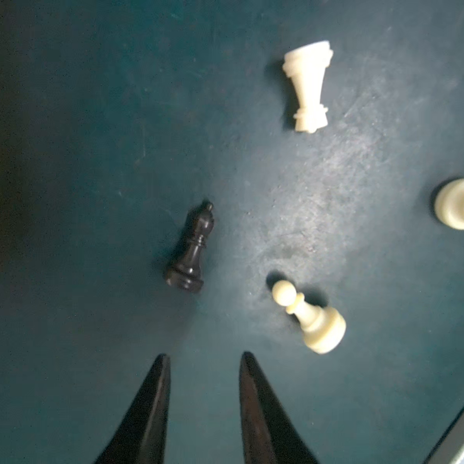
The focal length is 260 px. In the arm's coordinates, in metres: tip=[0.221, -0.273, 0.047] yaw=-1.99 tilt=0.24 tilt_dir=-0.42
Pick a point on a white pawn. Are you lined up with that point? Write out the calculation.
White pawn: pixel (322, 323)
Spot straight below the gripper: (205, 315)
Gap right in the picture ≈ 0.053 m
Gap up in the picture ≈ 0.003 m
Picture right, in the arm's axes = (cos(yaw), sin(yaw)) = (cos(-1.99), sin(-1.99)) = (-0.407, -0.913)
Picture up, in the arm's axes = (-sin(yaw), cos(yaw)) = (0.913, -0.407)
Move = gap right × picture right + gap up × picture up = 0.053 × (-0.407, -0.913) + 0.003 × (0.913, -0.407) = (-0.019, -0.050) m
Target = tip + move = (0.221, -0.273) + (-0.019, -0.050) = (0.202, -0.323) m
Distance to move = √((-0.019)² + (-0.050)²) = 0.053 m
Lined up (within 0.02 m)? 0.053 ≥ 0.02, so no
